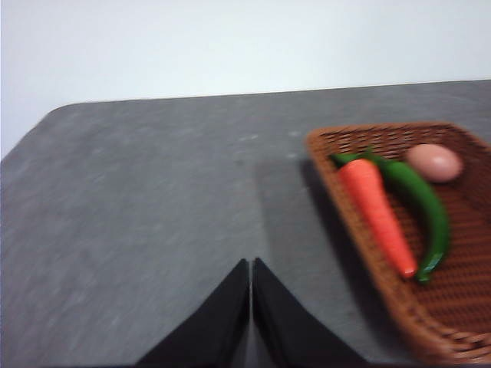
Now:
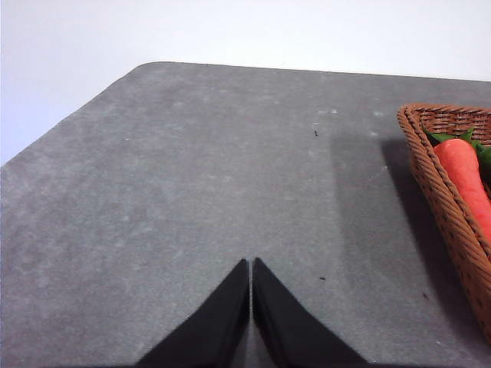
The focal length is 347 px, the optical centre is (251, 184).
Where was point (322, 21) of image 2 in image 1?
[230, 49]
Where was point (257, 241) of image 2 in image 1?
[194, 289]
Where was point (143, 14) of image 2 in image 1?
[46, 58]
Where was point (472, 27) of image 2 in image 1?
[364, 42]
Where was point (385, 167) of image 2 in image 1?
[306, 188]
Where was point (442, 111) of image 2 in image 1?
[344, 132]
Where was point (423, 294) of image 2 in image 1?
[350, 312]
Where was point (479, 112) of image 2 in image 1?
[374, 129]
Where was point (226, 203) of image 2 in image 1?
[160, 254]
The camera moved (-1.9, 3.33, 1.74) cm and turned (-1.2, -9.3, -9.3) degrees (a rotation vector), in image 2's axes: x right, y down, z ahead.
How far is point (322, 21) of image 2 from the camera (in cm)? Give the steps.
Match in image 1: (230, 49)
Lens distortion: small
With the camera's turn undone = (230, 49) rotated by (1.2, 9.3, 9.3) degrees = (309, 42)
Parallax in y = 42 - 21 = 21 px
Pixels from centre = 42 - 184 = -142 px
Depth = (focal length * move down - pixels from centre * move ahead) / parallax = (347 * 3.33 - (-142) * 1.74) / 21 = (1155.51 - (-247.08)) / 21 = 1402.59 / 21 = 66.8 cm
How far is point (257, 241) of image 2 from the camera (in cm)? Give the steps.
Match in image 1: (194, 289)
Lens distortion: small
With the camera's turn undone = (194, 289) rotated by (1.2, 9.3, 9.3) degrees = (236, 274)
Parallax in y = 274 - 241 = 33 px
Pixels from centre = 274 - 184 = 90 px
Depth = (focal length * move down - pixels from centre * move ahead) / parallax = (347 * 3.33 - 90 * 1.74) / 33 = (1155.51 - 156.6) / 33 = 998.91 / 33 = 30.3 cm
